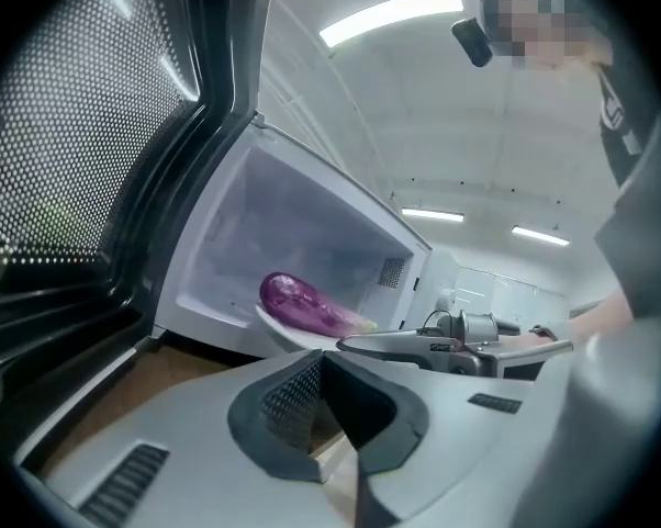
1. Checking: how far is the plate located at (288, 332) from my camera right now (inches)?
5.7 inches
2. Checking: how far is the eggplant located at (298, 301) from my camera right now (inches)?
6.0 inches
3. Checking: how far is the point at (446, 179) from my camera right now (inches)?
110.9 inches
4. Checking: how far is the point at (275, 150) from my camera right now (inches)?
5.9 inches
